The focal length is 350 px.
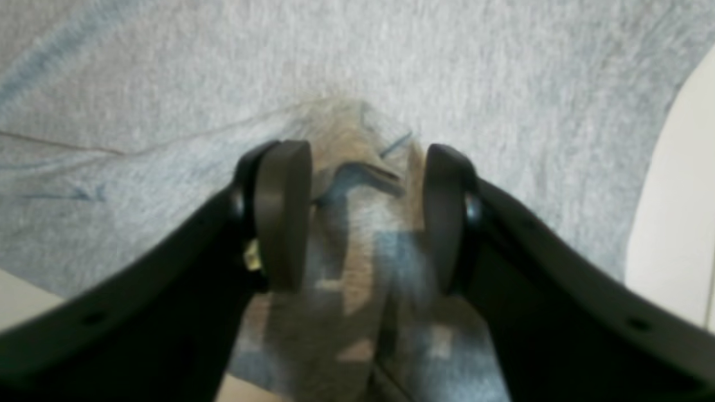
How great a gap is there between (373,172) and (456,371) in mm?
91

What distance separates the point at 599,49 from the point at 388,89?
0.088 metres

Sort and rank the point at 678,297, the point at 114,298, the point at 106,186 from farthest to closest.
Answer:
the point at 106,186 → the point at 678,297 → the point at 114,298

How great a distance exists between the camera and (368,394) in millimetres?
144

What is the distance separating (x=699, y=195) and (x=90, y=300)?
7.63 inches

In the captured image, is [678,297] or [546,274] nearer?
[546,274]

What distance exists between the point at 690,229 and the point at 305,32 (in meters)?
0.184

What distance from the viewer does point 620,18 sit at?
0.453 ft

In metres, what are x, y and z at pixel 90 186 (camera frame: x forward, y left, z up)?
(0.193, 0.144, 0.008)

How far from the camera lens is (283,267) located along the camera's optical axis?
90 millimetres

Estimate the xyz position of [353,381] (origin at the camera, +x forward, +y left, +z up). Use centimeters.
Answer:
(14.2, 0.1, -7.2)

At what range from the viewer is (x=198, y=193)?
17.2 cm

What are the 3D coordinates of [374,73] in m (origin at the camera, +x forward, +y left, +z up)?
(0.161, -0.008, 0.059)

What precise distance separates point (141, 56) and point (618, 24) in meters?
0.227

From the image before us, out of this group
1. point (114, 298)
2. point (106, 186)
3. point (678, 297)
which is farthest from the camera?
point (106, 186)

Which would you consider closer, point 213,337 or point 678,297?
point 213,337

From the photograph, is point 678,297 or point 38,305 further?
point 38,305

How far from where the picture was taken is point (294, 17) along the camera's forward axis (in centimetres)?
16.9

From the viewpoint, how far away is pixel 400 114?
15.9 centimetres

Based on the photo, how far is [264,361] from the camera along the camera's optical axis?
0.525 ft

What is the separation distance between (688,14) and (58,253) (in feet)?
1.063

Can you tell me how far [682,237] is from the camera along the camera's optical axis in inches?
5.32

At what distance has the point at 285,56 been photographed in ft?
0.560
